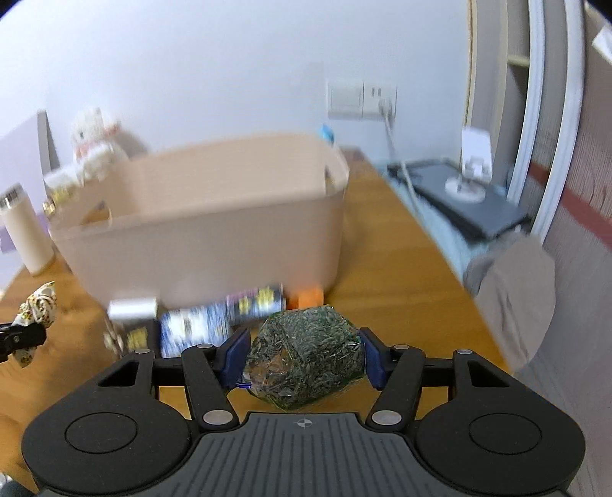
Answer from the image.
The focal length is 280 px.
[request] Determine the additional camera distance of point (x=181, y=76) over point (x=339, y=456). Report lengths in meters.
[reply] 0.465 m
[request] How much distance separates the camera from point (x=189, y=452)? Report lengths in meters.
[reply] 0.045 m
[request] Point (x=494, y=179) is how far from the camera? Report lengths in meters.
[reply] 0.699 m
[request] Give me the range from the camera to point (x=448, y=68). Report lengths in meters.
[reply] 0.532 m
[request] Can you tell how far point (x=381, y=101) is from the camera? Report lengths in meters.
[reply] 0.594 m
